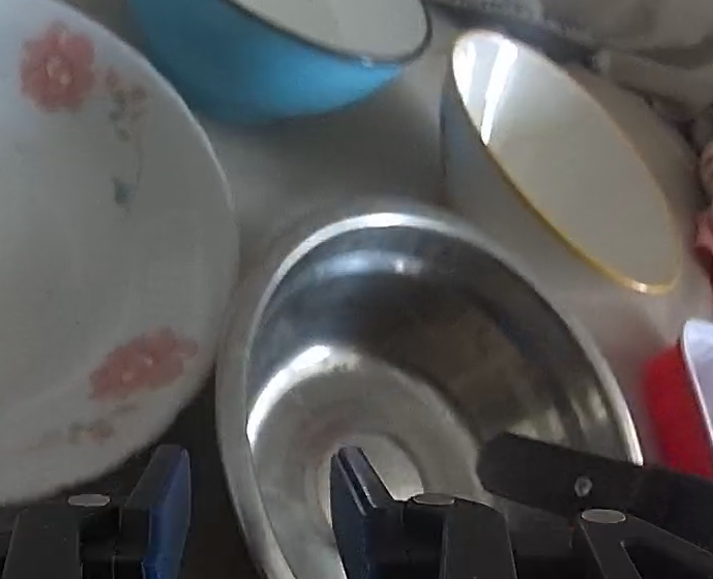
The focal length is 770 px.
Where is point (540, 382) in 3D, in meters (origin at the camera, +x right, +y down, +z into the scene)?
(0.069, 0.034, 0.284)

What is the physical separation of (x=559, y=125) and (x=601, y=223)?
0.191 feet

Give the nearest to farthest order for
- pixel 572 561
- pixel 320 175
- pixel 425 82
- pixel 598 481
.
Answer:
pixel 572 561 < pixel 598 481 < pixel 320 175 < pixel 425 82

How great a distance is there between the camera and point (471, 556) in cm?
8.9

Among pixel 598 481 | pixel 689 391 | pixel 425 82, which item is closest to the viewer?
pixel 598 481

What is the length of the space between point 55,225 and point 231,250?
0.212 feet

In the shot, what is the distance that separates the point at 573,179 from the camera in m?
0.404

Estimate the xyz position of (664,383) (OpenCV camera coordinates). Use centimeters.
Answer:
(16.6, 4.9, 39.0)

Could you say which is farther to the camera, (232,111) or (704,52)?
(704,52)

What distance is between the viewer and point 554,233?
300 mm

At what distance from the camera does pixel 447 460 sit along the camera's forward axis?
0.943 feet

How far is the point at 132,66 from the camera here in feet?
0.840

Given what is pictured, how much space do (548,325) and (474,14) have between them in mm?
334

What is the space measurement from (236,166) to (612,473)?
19.6 centimetres

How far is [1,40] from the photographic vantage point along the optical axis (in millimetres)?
245

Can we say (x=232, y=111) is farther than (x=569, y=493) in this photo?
Yes

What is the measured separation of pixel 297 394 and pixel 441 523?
160mm

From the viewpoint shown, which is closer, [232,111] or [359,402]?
[359,402]

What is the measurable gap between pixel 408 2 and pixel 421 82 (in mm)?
107

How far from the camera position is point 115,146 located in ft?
0.839

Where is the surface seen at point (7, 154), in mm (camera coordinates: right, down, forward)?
(-119, -47, 245)

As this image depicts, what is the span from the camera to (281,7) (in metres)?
0.350

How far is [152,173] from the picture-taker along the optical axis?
9.96 inches
